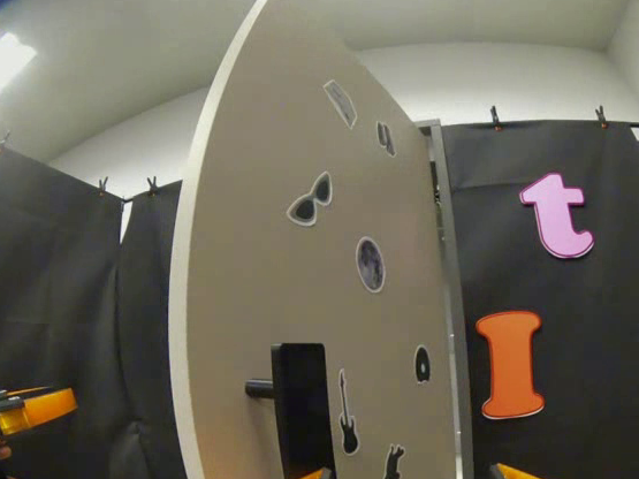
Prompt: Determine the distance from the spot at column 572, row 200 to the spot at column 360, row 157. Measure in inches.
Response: 35.0 inches

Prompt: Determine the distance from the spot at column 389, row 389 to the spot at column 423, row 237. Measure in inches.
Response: 9.0 inches

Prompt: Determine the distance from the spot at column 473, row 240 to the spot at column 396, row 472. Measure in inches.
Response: 33.6 inches

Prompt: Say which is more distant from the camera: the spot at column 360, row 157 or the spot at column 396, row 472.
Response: the spot at column 360, row 157

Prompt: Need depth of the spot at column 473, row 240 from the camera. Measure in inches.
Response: 38.4 inches

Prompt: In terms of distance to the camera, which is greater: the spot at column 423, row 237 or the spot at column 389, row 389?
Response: the spot at column 423, row 237

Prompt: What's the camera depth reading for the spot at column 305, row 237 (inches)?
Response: 9.1 inches

